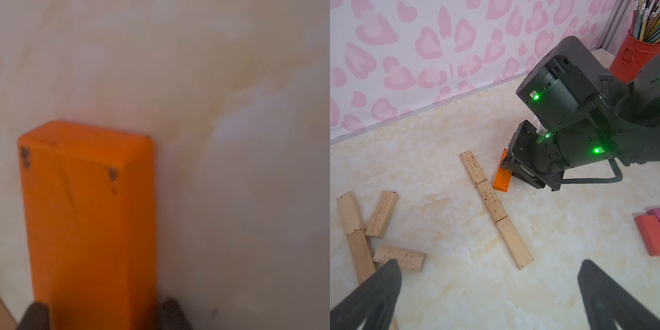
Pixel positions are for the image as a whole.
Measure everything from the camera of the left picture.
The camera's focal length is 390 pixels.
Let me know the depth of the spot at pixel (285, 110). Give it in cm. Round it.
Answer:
Approx. 7 cm
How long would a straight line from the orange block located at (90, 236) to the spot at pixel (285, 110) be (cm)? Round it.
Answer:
Approx. 5 cm
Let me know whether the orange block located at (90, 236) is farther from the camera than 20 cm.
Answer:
No
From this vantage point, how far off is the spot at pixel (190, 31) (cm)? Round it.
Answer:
Approx. 8 cm
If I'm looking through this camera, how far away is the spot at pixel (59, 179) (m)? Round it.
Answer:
Approx. 0.08 m
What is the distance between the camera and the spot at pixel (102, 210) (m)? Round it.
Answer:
Approx. 0.08 m
